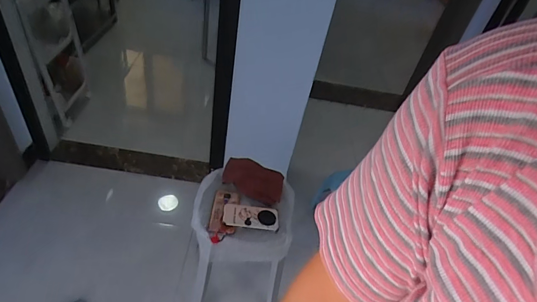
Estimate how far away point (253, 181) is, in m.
1.110
